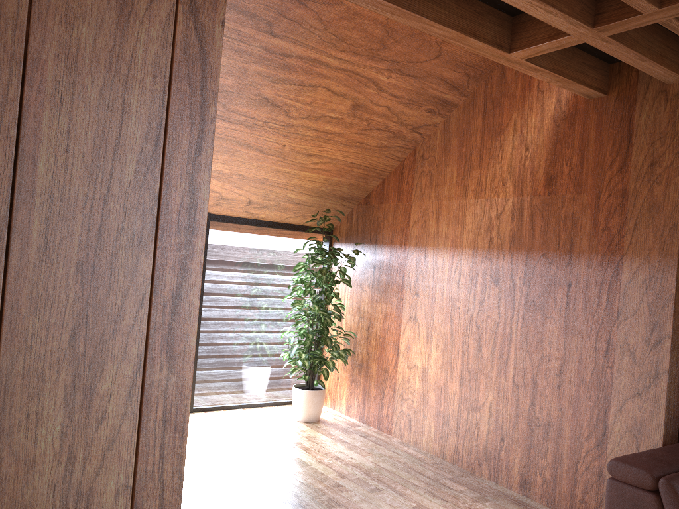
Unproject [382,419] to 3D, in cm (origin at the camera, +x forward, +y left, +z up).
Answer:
(450, -26, -124)

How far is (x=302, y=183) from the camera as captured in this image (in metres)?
4.52

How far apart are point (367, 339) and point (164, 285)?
11.4 ft

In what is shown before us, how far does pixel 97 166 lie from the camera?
1.28 meters

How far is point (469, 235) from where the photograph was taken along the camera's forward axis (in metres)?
3.93

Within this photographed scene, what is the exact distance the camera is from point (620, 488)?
2395 mm

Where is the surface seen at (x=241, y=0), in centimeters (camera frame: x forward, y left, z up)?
(294, 54, 129)

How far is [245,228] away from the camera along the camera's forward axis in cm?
479

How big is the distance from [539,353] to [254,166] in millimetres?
2282

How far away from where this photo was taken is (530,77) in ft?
11.9

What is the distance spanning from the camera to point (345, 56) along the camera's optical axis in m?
3.44

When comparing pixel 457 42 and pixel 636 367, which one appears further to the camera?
pixel 636 367

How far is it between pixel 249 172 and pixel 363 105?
0.97 metres

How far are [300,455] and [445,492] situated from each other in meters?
0.97

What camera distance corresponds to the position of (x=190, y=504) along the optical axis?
2.93 m

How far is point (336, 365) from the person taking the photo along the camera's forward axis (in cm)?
505

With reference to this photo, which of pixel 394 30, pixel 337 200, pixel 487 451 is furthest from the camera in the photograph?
pixel 337 200

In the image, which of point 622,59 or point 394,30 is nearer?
point 622,59

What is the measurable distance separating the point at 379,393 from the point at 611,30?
3.05 metres

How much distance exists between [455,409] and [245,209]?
2196 mm

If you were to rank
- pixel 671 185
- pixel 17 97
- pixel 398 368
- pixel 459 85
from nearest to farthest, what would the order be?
1. pixel 17 97
2. pixel 671 185
3. pixel 459 85
4. pixel 398 368

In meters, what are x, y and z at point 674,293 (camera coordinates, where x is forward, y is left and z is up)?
(2.83, -1.56, -0.17)
